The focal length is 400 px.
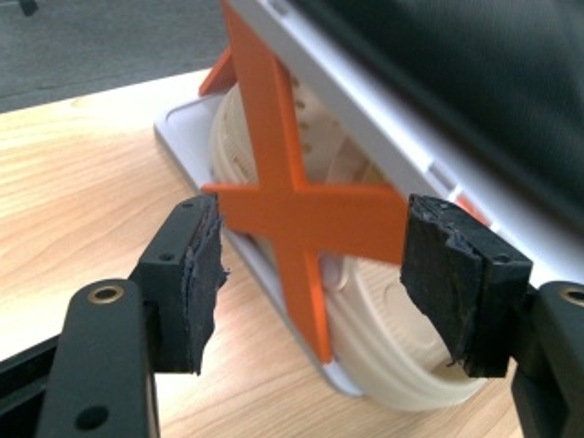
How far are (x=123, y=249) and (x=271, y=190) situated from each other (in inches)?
4.87

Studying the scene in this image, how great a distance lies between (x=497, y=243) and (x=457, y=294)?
13 mm

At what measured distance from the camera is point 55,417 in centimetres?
4.6

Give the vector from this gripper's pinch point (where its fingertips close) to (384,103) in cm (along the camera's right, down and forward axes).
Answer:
(2.6, -4.0, 2.1)

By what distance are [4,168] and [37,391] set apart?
266mm

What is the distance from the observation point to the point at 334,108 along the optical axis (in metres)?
0.13

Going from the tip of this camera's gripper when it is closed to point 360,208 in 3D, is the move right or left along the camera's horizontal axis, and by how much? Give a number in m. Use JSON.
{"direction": "right", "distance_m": 0.021}

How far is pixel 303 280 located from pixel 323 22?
0.12m

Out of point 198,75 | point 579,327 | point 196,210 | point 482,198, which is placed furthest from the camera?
point 198,75

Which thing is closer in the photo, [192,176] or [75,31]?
[192,176]

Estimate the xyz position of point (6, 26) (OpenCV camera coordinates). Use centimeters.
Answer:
(-85.4, -57.6, 113.6)

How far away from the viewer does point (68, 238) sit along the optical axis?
25.4cm

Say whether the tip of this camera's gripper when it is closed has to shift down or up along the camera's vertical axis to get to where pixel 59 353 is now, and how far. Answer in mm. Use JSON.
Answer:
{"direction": "down", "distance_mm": 18}

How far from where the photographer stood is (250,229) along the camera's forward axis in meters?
0.24

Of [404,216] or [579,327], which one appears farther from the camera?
[404,216]

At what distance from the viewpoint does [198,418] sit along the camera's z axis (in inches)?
8.79

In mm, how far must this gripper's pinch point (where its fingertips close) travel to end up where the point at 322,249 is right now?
75

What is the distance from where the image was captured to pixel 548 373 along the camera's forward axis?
6.8 cm

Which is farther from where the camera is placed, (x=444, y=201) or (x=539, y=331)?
(x=444, y=201)

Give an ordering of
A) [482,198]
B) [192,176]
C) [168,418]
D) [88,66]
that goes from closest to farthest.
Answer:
[482,198] < [168,418] < [192,176] < [88,66]

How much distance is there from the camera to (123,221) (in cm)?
26.9

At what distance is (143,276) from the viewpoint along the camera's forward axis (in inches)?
2.88

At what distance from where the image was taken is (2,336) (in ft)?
0.71

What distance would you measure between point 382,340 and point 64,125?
0.893 feet

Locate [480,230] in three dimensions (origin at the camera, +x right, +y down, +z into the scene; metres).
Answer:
(0.040, 0.003, 0.086)

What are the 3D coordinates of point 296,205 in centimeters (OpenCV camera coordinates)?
(0.2, -0.6, 18.5)

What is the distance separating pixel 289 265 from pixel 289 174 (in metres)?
0.06
